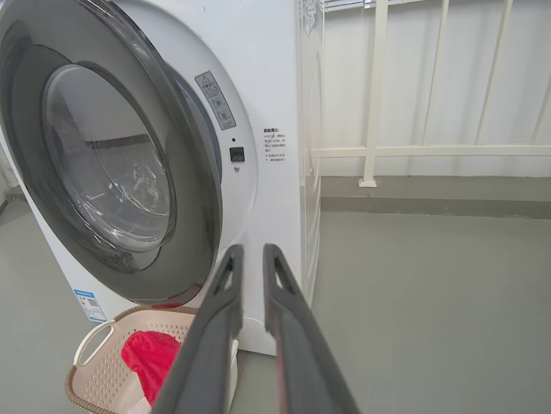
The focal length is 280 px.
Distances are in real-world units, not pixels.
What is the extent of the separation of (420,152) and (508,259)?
561 millimetres

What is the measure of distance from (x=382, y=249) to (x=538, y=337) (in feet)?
1.51

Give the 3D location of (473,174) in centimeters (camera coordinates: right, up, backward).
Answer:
(91.2, 14.8, -140.8)

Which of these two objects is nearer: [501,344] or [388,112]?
[501,344]

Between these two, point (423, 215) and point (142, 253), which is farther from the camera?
point (423, 215)

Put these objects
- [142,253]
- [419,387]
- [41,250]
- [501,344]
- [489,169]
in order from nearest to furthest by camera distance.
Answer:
1. [142,253]
2. [419,387]
3. [501,344]
4. [41,250]
5. [489,169]

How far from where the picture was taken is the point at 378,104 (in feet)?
4.10

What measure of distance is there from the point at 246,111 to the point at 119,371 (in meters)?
0.61

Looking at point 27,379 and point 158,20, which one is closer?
point 158,20

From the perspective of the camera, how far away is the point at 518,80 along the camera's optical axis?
1.20 m

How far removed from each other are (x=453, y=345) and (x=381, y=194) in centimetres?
73.0

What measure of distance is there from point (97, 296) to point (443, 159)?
1518 millimetres

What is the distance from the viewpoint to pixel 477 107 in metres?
1.27

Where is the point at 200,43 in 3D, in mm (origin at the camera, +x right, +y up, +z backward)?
(-105, 223, -391)

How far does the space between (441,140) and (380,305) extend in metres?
0.91

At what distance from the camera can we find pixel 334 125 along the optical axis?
1422 millimetres

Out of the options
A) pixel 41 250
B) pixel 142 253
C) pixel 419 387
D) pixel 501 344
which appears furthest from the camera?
pixel 41 250

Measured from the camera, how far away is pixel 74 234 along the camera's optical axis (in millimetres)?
533

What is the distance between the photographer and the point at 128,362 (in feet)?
1.59

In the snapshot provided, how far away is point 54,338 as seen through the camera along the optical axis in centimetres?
69.9

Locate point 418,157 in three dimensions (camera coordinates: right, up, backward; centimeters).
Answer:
(67.2, 23.3, -143.0)

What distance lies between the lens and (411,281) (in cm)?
87.3

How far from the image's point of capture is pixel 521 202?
1150mm
